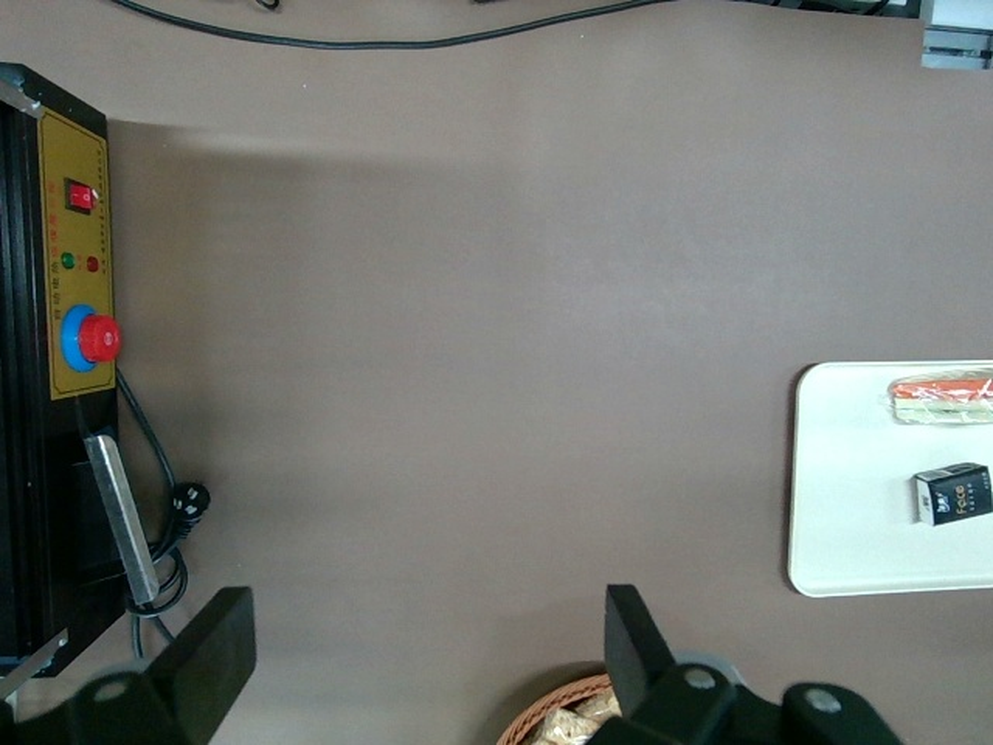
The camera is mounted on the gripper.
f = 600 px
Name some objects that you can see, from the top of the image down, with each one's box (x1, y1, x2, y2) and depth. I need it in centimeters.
1. black control box: [0, 64, 126, 675], 46.0 cm
2. white tray: [788, 360, 993, 596], 65.8 cm
3. wrapped snack: [889, 368, 993, 424], 63.5 cm
4. small black box: [914, 463, 993, 526], 63.3 cm
5. brown wicker basket: [498, 674, 611, 745], 61.3 cm
6. wrapped snack: [576, 689, 621, 725], 60.6 cm

